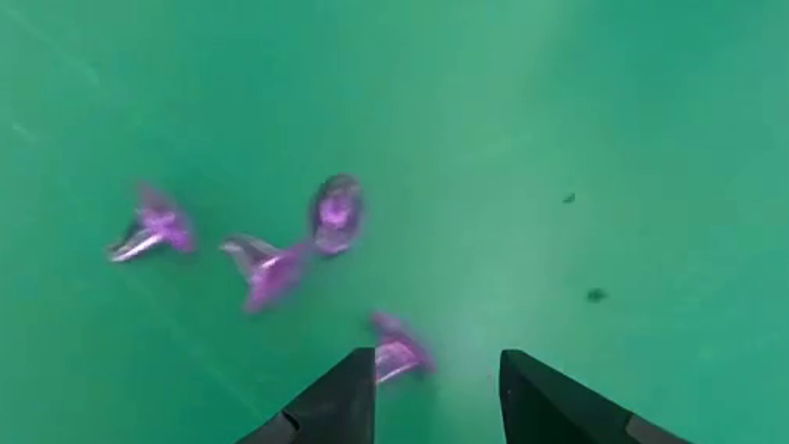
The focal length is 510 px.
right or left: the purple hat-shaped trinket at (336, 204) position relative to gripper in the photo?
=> left
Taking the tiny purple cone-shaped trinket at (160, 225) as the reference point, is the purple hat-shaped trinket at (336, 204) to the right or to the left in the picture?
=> right
